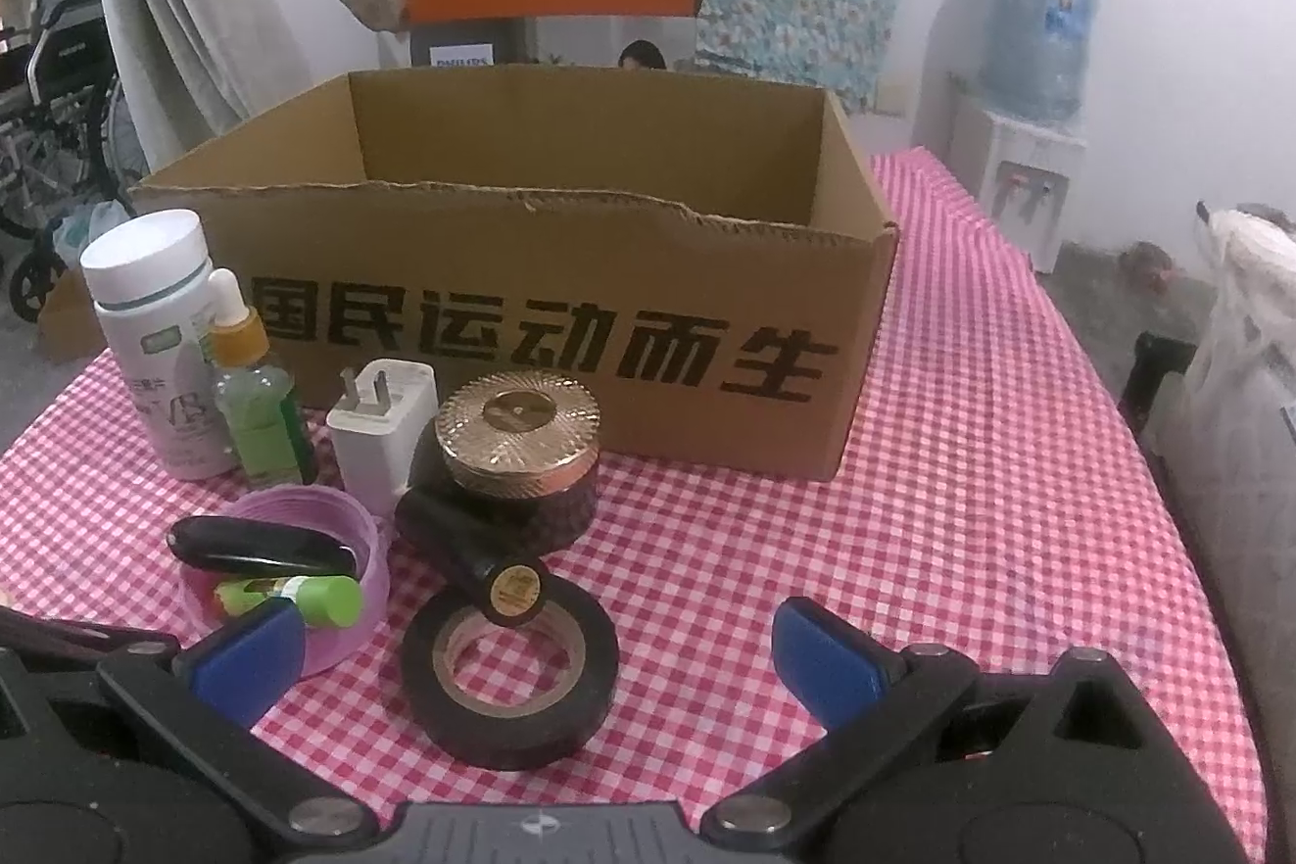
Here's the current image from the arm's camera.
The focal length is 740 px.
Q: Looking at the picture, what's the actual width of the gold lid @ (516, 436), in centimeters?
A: Roughly 5.4 centimeters
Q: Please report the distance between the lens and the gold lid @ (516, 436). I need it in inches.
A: Roughly 9.6 inches
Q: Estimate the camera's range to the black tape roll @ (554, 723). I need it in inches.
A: Roughly 7.6 inches
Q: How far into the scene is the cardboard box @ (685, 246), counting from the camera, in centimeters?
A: Roughly 23.0 centimeters
